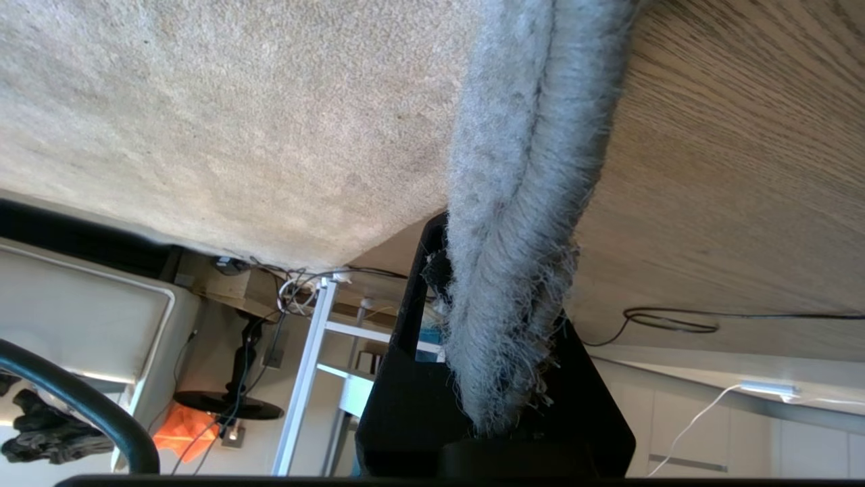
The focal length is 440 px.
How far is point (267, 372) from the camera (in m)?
2.03
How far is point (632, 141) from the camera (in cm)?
32.9
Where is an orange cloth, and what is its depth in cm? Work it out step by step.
Pixel: (187, 421)
Edge pixels: (175, 452), (201, 411)
Size in pixels = sqrt((201 - 175)^2 + (452 - 411)^2) = 49 px
Physical size: about 20.3 cm
Depth = focal length * physical size / size in pixels = 440 * 20.3 / 49 = 182.3 cm
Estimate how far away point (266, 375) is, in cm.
202.6
